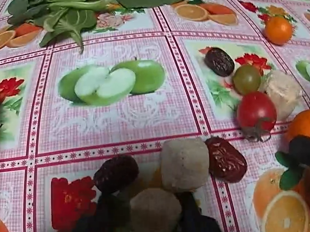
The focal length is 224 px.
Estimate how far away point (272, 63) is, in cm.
19.7
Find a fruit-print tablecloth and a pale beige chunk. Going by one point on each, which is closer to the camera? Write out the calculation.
Fruit-print tablecloth: pixel (112, 116), depth ≈ 15.6 cm
Pale beige chunk: pixel (155, 213), depth ≈ 10.2 cm
Compare the depths: 10.2 < 15.6
Closer: pale beige chunk
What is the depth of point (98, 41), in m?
0.201
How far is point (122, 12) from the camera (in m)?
0.234
